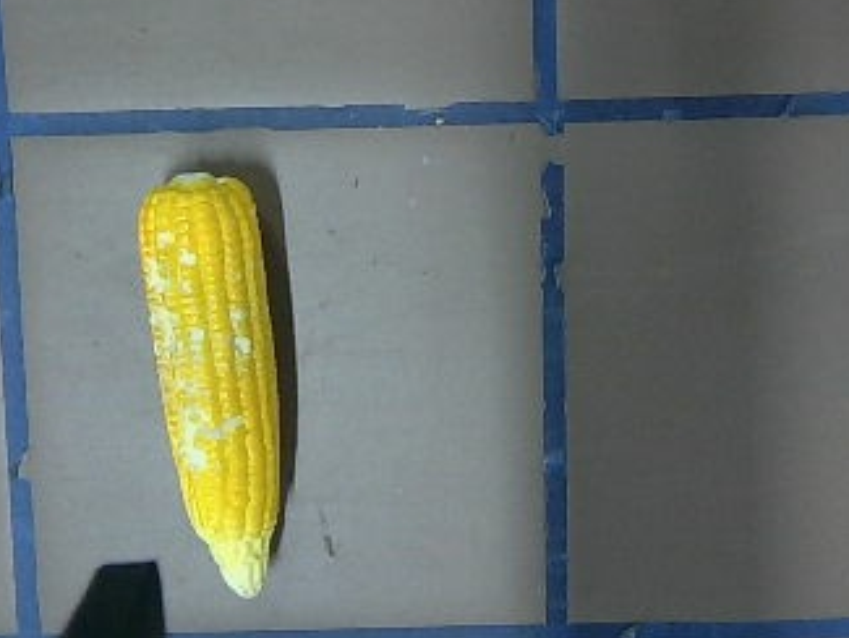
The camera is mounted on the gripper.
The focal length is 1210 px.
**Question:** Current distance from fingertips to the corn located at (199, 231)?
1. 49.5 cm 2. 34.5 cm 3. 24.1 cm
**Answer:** 2

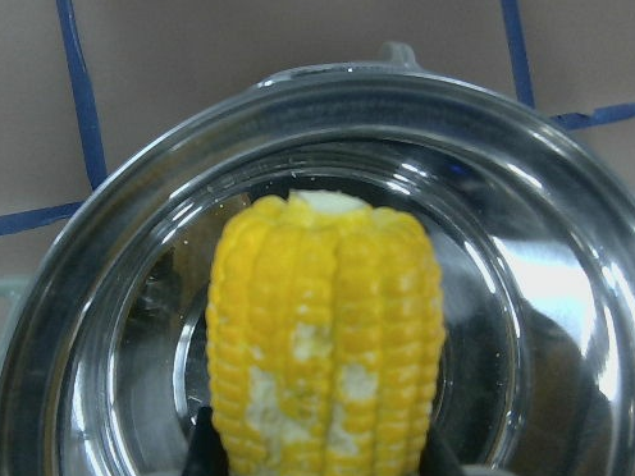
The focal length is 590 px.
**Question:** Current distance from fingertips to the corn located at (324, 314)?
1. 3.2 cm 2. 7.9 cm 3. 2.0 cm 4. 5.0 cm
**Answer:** 4

